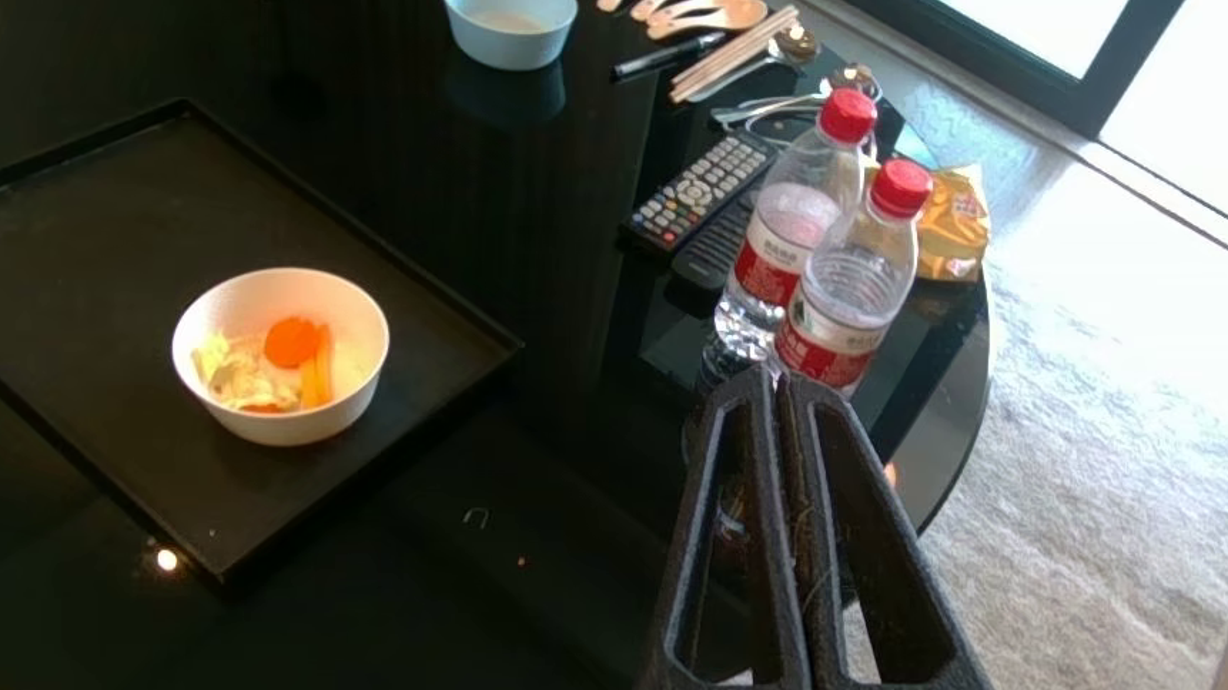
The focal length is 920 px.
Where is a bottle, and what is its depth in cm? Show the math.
Pixel: (810, 180)
Endpoints: (721, 340), (866, 96)
Apparent size = sqrt((866 - 721)^2 + (340 - 96)^2) = 284 px
True size: about 19.8 cm
Depth = focal length * true size / apparent size = 920 * 19.8 / 284 = 64.1 cm
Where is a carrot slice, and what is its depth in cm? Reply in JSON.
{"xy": [291, 340], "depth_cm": 59.5}
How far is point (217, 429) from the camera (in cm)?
55.7
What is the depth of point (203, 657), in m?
0.478
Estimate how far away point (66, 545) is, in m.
0.498
